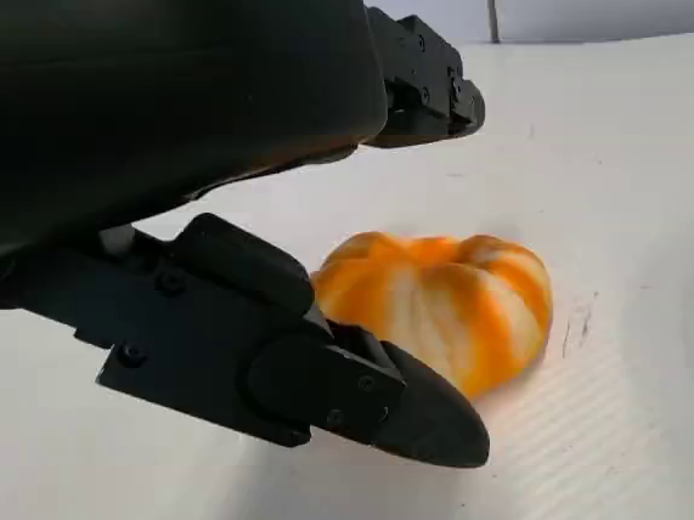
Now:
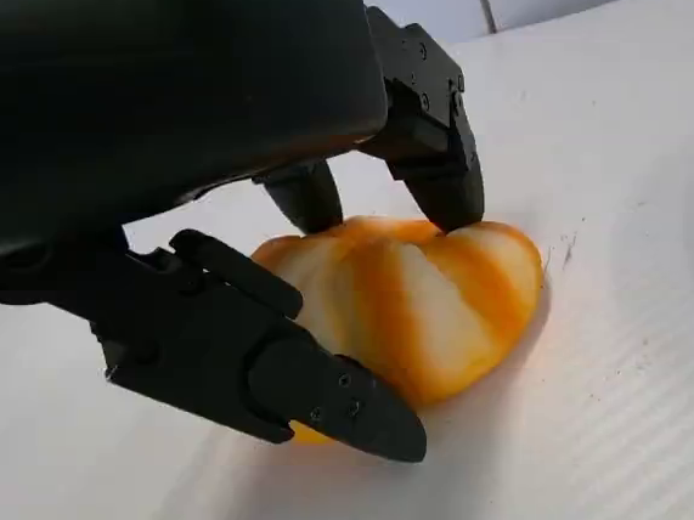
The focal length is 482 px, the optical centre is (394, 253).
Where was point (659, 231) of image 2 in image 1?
[660, 317]
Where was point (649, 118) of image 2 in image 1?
[651, 192]
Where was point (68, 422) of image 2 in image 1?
[96, 420]
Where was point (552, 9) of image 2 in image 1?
[559, 32]
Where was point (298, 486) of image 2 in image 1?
[359, 517]
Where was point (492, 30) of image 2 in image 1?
[496, 39]
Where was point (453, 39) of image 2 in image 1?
[459, 40]
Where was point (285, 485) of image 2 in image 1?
[346, 515]
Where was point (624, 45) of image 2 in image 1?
[627, 99]
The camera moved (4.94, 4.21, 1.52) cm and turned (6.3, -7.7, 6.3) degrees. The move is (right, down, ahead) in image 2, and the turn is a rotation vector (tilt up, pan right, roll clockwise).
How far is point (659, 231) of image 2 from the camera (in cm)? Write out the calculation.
In image 1: (660, 317)
Lens distortion: small
With the camera's turn undone = (660, 317) rotated by (-6.3, 7.7, -6.3) degrees = (767, 343)
Parallax in y = 343 - 231 = 112 px
Pixels from centre = 343 - 253 = 90 px
Depth = (focal length * move down - pixels from centre * move ahead) / parallax = (482 * 4.21 - 90 * 1.52) / 112 = (2029.22 - 136.8) / 112 = 1892.42 / 112 = 16.9 cm
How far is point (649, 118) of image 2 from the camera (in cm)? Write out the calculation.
In image 1: (651, 192)
Lens distortion: small
With the camera's turn undone = (651, 192) rotated by (-6.3, 7.7, -6.3) degrees = (731, 209)
Parallax in y = 209 - 118 = 91 px
Pixels from centre = 209 - 253 = -44 px
Depth = (focal length * move down - pixels from centre * move ahead) / parallax = (482 * 4.21 - (-44) * 1.52) / 91 = (2029.22 - (-66.88)) / 91 = 2096.1 / 91 = 23.0 cm
